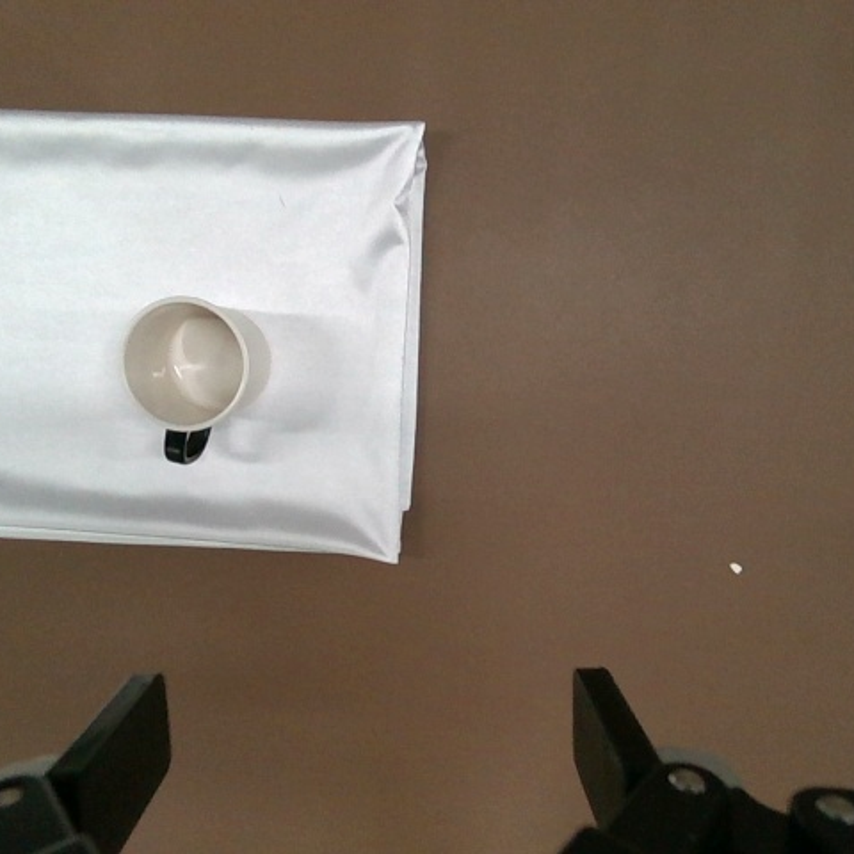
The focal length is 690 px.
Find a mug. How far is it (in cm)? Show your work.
Pixel: (194, 356)
Edge pixels: (133, 319), (232, 412)
Size in the image = √((232 - 133)² + (412 - 319)²) = 136 px
Actual size ≈ 11.1 cm
Distance from the camera = focal length × actual size / size in the image = 690 × 11.1 / 136 = 56.3 cm
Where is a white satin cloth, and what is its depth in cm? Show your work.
Pixel: (13, 239)
Edge pixels: (122, 542), (135, 117)
Size in the image = √((135 - 122)² + (542 - 117)²) = 425 px
Actual size ≈ 35.0 cm
Distance from the camera = focal length × actual size / size in the image = 690 × 35.0 / 425 = 56.8 cm
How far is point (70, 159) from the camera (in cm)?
55.3
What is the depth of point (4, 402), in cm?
57.8
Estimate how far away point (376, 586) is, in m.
0.592
